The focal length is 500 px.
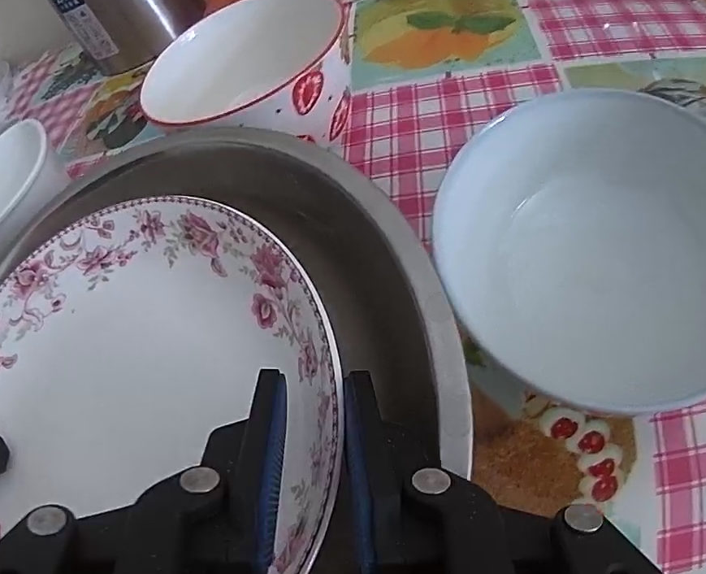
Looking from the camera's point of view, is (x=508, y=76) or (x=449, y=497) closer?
(x=449, y=497)

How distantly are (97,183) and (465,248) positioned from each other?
0.150m

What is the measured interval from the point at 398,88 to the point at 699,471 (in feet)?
0.785

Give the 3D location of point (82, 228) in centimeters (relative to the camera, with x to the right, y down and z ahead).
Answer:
(-11.0, -2.3, 18.1)

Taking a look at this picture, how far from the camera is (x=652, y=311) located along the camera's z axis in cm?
14.2

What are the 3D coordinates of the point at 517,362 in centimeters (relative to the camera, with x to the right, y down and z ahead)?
(4.4, 2.0, 12.8)

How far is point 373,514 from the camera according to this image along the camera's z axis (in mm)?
75

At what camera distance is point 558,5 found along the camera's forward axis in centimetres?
26.5

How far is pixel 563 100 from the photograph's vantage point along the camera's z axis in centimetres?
15.7

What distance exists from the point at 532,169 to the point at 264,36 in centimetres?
18.1

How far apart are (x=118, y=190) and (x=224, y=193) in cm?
5.1

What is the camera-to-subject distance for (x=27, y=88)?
0.464 meters

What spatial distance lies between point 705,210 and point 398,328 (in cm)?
11.6

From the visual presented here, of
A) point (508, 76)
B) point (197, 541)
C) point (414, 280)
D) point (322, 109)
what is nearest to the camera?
point (197, 541)

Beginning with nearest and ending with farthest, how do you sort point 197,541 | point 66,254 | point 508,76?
point 197,541
point 66,254
point 508,76

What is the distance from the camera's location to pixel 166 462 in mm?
152

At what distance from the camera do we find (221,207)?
0.152 m

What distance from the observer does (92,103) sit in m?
0.376

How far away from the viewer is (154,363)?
170 mm

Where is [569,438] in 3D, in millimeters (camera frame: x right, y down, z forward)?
(75, 52, 154)

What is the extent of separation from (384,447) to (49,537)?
6.1 cm

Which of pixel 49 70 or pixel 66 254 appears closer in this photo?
pixel 66 254

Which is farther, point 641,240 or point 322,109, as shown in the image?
point 322,109
